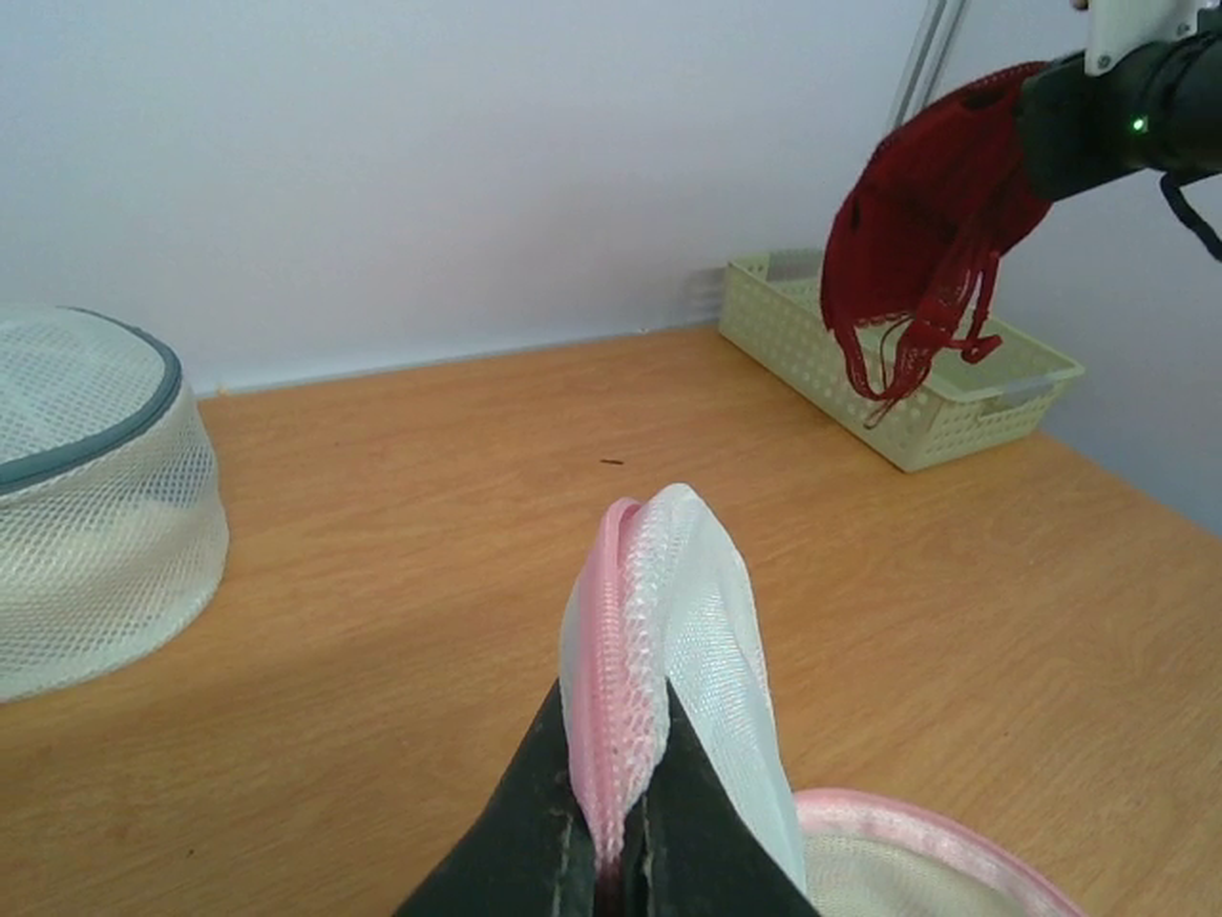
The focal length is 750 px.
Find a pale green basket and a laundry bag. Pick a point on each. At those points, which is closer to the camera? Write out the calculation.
Pale green basket: pixel (969, 409), depth ≈ 61.3 cm
Laundry bag: pixel (111, 516), depth ≈ 34.2 cm
Comparison: 34.2 < 61.3
Closer: laundry bag
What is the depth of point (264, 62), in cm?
48.0
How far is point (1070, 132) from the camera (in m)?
0.380
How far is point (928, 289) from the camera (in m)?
0.483
